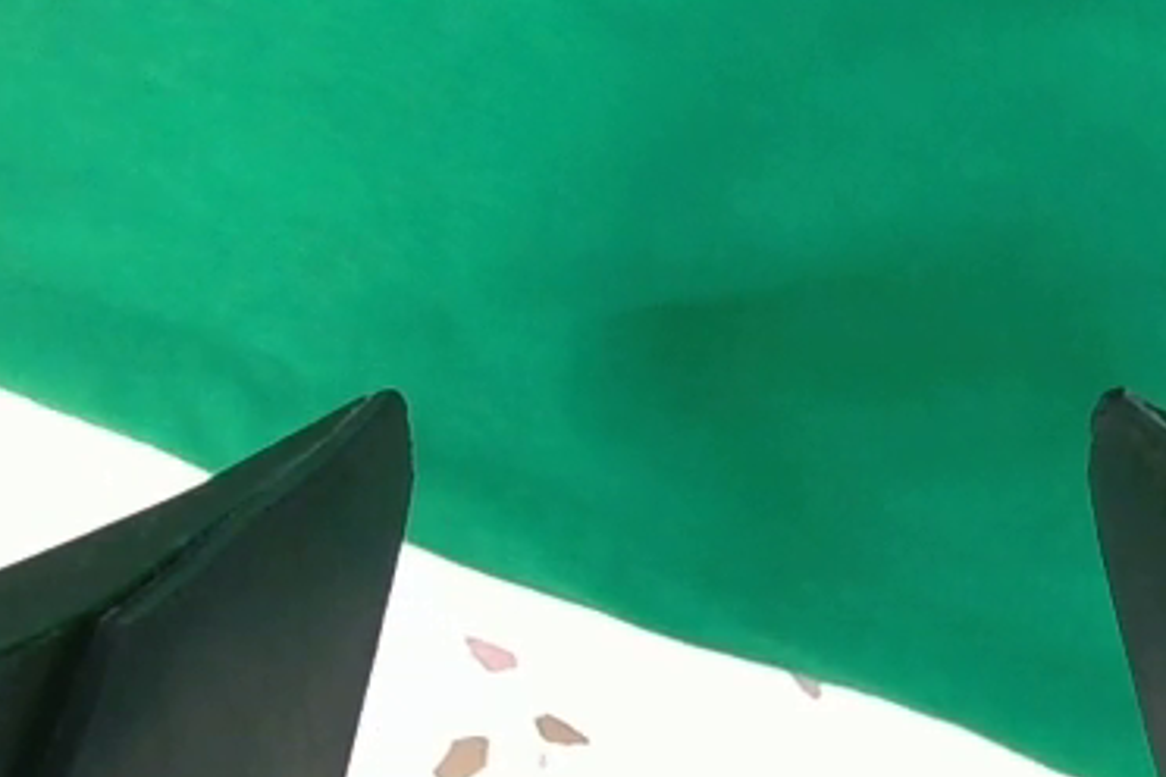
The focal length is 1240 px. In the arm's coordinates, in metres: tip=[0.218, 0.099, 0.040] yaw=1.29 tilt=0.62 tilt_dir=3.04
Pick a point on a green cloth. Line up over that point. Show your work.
Green cloth: pixel (750, 7)
Where the gripper would land: (775, 352)
Gap right in the image ≈ -0.004 m
Gap up in the image ≈ 0.049 m
Image right, in the arm's axes = (cos(yaw), sin(yaw)) = (cos(1.29), sin(1.29)) = (0.277, 0.961)
Image up, in the arm's axes = (-sin(yaw), cos(yaw)) = (-0.961, 0.277)
Move = gap right * image right + gap up * image up = -0.004 * (0.277, 0.961) + 0.049 * (-0.961, 0.277) = (-0.048, 0.010) m
Target = tip + move = (0.218, 0.099) + (-0.048, 0.010) = (0.170, 0.109) m
Length of the move = sqrt((-0.048)^2 + 0.010^2) = 0.049 m
Lined up before moving (within 0.02 m)? 0.049 >= 0.02, so no
